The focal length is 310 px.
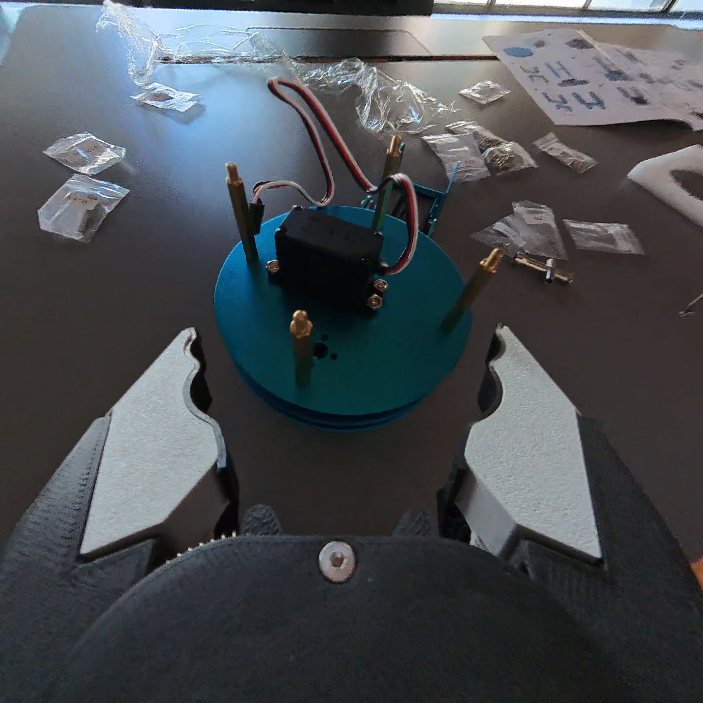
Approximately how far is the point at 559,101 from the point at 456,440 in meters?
0.506

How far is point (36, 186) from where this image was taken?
23.6cm

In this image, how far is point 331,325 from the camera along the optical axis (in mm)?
135

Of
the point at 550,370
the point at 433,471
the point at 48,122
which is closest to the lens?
the point at 433,471

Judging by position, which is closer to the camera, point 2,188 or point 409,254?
point 409,254

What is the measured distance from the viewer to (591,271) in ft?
0.850

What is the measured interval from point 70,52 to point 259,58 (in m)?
0.209

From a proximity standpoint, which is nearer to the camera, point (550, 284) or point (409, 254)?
point (409, 254)

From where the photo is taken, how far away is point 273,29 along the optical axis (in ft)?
1.435

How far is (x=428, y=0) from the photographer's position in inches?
41.73

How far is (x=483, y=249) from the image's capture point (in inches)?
10.15

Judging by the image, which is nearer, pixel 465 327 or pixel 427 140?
pixel 465 327

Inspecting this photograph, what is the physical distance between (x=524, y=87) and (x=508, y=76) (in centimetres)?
3.6

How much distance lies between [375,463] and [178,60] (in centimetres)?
48.8

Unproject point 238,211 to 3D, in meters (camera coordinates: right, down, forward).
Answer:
(-0.047, -0.058, 0.127)

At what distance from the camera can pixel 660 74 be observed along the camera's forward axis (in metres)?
0.506

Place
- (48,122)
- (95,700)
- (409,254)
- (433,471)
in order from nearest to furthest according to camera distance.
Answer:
(95,700), (409,254), (433,471), (48,122)

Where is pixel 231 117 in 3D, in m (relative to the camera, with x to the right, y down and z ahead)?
(-0.124, -0.241, 0.313)

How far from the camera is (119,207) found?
9.24 inches

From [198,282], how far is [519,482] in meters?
0.215

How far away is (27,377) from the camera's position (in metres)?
0.167

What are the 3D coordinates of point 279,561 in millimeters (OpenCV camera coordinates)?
(-12, 34, 51)

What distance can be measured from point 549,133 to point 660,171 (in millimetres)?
122
